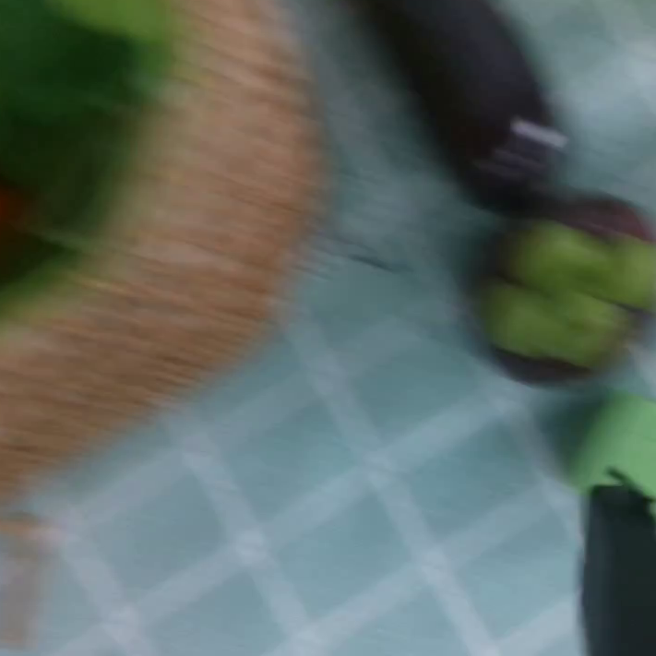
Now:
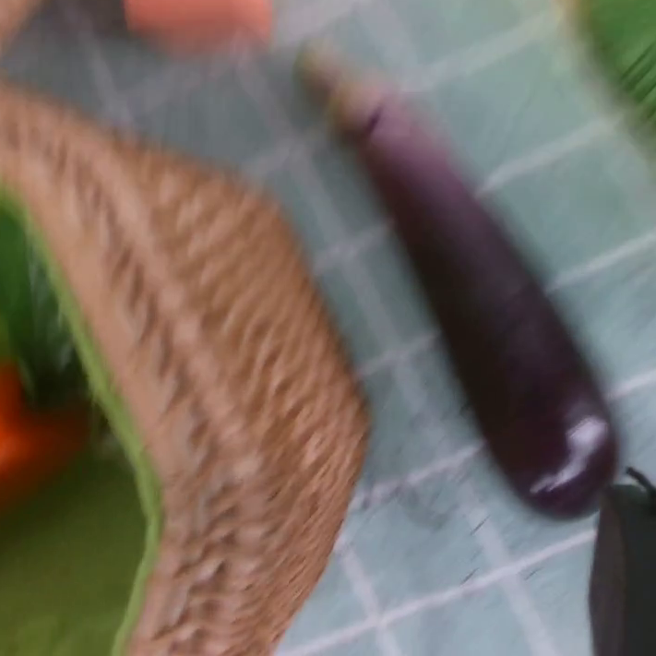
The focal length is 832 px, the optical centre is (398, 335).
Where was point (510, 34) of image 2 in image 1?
out of view
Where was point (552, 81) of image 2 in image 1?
out of view
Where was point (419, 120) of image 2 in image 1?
out of view
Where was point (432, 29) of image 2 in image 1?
out of view
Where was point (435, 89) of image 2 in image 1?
out of view
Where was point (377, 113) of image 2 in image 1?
out of view
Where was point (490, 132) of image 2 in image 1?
out of view
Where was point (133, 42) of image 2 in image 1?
out of view
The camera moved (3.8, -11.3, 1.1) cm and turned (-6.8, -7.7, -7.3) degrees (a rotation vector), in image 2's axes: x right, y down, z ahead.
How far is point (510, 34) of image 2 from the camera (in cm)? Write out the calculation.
Same point in image 1: out of view, so can't triangulate
Depth ≈ 26.9 cm
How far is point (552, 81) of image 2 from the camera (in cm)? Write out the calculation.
Same point in image 1: out of view, so can't triangulate
Depth ≈ 26.7 cm
